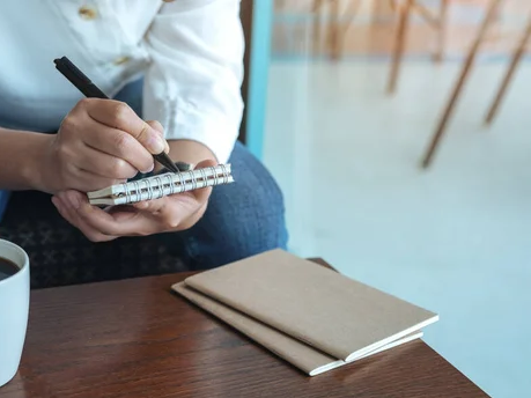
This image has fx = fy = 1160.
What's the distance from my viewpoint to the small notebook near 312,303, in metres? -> 0.865 metres
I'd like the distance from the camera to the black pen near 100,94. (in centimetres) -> 83.6 centimetres
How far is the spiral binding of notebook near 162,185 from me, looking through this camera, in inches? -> 32.4 inches
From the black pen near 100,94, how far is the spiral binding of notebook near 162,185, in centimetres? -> 8.1 centimetres
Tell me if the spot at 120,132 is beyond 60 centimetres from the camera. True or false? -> true
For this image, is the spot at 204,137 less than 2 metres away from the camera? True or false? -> true
